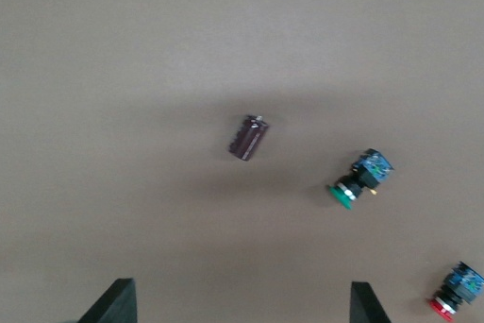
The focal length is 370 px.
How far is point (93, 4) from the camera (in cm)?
42.1
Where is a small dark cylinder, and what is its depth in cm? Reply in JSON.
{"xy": [247, 138], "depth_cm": 43.9}
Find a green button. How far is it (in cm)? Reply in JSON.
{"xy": [359, 178], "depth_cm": 45.9}
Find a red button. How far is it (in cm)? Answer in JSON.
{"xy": [457, 290], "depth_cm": 49.5}
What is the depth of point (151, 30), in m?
0.430
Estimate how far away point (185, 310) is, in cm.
50.9
